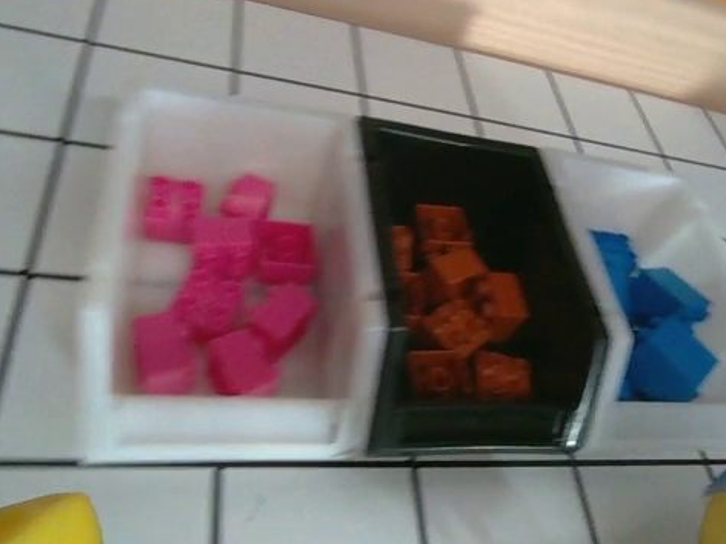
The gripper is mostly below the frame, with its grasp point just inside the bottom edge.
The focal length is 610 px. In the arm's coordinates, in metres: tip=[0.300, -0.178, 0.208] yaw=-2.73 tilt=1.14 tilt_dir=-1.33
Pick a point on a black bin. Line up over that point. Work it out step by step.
Black bin: at (469, 426)
Spot straight below the gripper: below the image
Error right in the image: about 0.096 m
Error up in the image: about 0.103 m
Image right, in the arm's axes = (cos(yaw), sin(yaw)) = (cos(-2.73), sin(-2.73)) = (-0.916, -0.400)
Image up, in the arm's axes = (-sin(yaw), cos(yaw)) = (0.400, -0.916)
Move = error right * image right + error up * image up = 0.096 * (-0.916, -0.400) + 0.103 * (0.400, -0.916) = (-0.047, -0.133) m
New position = tip + move = (0.300, -0.178) + (-0.047, -0.133) = (0.253, -0.311) m
Distance to move = sqrt((-0.047)^2 + (-0.133)^2) = 0.141 m
Lined up to begin with (within 0.02 m)? 0.141 >= 0.02, so no
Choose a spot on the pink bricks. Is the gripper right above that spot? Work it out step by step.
Pink bricks: at (223, 308)
Spot straight below the gripper: below the image
Error right in the image: about -0.030 m
Error up in the image: about 0.155 m
Image right, in the arm's axes = (cos(yaw), sin(yaw)) = (cos(-2.73), sin(-2.73)) = (-0.916, -0.400)
Image up, in the arm's axes = (-sin(yaw), cos(yaw)) = (0.400, -0.916)
Move = error right * image right + error up * image up = -0.030 * (-0.916, -0.400) + 0.155 * (0.400, -0.916) = (0.089, -0.130) m
New position = tip + move = (0.300, -0.178) + (0.089, -0.130) = (0.389, -0.308) m
Distance to move = sqrt(0.089^2 + (-0.130)^2) = 0.158 m
Lined up (within 0.02 m)? 0.158 >= 0.02, so no
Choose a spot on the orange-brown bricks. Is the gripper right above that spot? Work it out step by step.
Orange-brown bricks: at (457, 323)
Spot straight below the gripper: below the image
Error right in the image: about 0.100 m
Error up in the image: about 0.174 m
Image right, in the arm's axes = (cos(yaw), sin(yaw)) = (cos(-2.73), sin(-2.73)) = (-0.916, -0.400)
Image up, in the arm's axes = (-sin(yaw), cos(yaw)) = (0.400, -0.916)
Move = error right * image right + error up * image up = 0.100 * (-0.916, -0.400) + 0.174 * (0.400, -0.916) = (-0.022, -0.199) m
New position = tip + move = (0.300, -0.178) + (-0.022, -0.199) = (0.278, -0.377) m
Distance to move = sqrt((-0.022)^2 + (-0.199)^2) = 0.200 m
Lined up (within 0.02 m)? 0.200 >= 0.02, so no
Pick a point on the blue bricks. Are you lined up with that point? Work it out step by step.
Blue bricks: at (654, 338)
Spot straight below the gripper: below the image
Error right in the image: about 0.205 m
Error up in the image: about 0.164 m
Image right, in the arm's axes = (cos(yaw), sin(yaw)) = (cos(-2.73), sin(-2.73)) = (-0.916, -0.400)
Image up, in the arm's axes = (-sin(yaw), cos(yaw)) = (0.400, -0.916)
Move = error right * image right + error up * image up = 0.205 * (-0.916, -0.400) + 0.164 * (0.400, -0.916) = (-0.122, -0.232) m
New position = tip + move = (0.300, -0.178) + (-0.122, -0.232) = (0.178, -0.410) m
Distance to move = sqrt((-0.122)^2 + (-0.232)^2) = 0.262 m
Lined up (within 0.02 m)? 0.262 >= 0.02, so no
